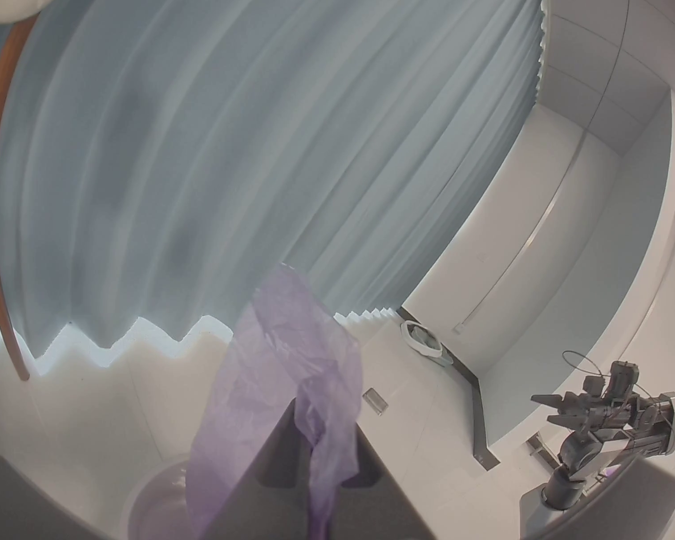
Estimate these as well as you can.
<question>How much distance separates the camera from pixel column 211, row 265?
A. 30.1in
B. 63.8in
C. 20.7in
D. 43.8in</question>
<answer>C</answer>
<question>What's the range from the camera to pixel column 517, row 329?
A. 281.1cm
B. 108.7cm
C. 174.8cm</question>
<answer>C</answer>
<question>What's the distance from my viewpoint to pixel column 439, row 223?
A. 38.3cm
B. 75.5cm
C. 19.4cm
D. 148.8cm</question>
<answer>D</answer>
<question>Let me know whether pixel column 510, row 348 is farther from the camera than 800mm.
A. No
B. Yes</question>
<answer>B</answer>
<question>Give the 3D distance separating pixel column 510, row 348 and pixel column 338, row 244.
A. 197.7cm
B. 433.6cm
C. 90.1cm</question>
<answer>A</answer>
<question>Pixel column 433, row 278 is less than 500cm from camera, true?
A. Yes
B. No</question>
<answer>A</answer>
